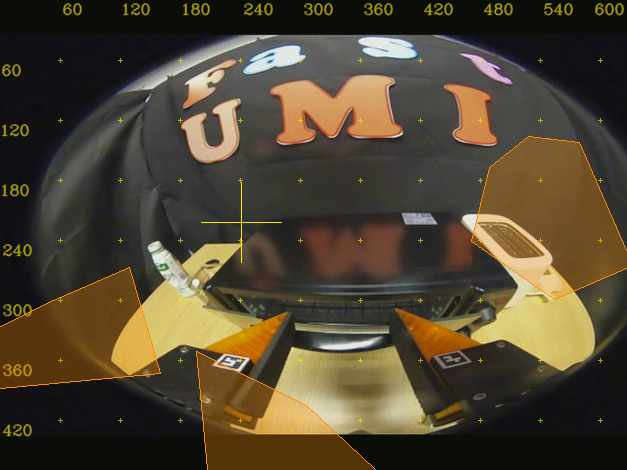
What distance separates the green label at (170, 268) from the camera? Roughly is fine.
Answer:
530 mm.
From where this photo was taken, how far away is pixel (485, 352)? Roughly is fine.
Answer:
57 mm.
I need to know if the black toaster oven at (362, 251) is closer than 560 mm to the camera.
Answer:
Yes.
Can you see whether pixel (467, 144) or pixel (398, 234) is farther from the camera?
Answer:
Pixel (467, 144).
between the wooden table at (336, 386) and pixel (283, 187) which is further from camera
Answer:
Pixel (283, 187).
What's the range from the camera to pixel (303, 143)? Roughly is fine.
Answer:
575 mm.
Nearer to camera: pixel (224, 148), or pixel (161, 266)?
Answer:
Pixel (161, 266).
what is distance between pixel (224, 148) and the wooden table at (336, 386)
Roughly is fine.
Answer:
817 mm.
